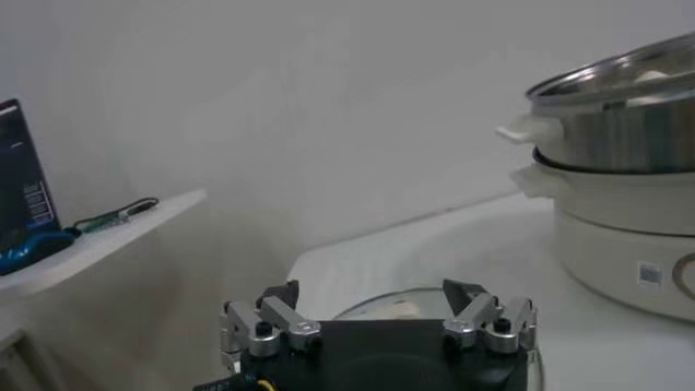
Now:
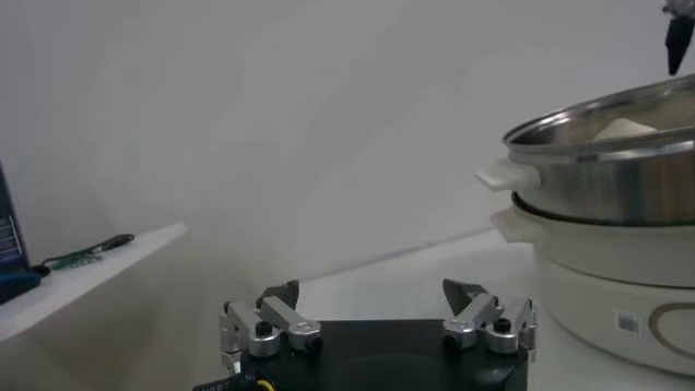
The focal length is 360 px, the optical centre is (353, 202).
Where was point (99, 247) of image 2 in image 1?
[126, 210]
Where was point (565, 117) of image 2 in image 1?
[591, 73]
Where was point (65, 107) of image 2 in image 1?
[85, 75]
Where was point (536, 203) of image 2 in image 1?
[558, 157]
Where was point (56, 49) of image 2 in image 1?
[73, 16]
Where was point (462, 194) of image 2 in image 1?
[481, 159]
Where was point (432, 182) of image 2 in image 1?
[449, 147]
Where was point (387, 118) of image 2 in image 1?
[404, 81]
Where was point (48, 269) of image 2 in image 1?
[79, 231]
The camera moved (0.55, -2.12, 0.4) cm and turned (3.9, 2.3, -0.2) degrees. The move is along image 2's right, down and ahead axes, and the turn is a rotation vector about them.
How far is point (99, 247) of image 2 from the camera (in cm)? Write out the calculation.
In image 1: (126, 210)
Lens distortion: small
With the camera's turn undone = (126, 210) rotated by (-3.9, -2.3, 0.2) degrees = (104, 234)
Disparity in y = 234 − 247 = -13 px
Pixels from centre = 234 − 202 = 32 px
Depth = (focal length × move down − pixels from centre × move ahead) / disparity = (360 × (-2.12) − 32 × 0.4) / (-13) = (-763.2 − 12.8) / (-13) = -776 / (-13) = 59.7 cm
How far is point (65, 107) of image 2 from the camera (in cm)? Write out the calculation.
In image 1: (85, 75)
Lens distortion: small
With the camera's turn undone = (85, 75) rotated by (-3.9, -2.3, 0.2) degrees = (68, 98)
Disparity in y = 98 − 107 = -9 px, too small to triangulate
Depth by eye ≈ 72.1 cm
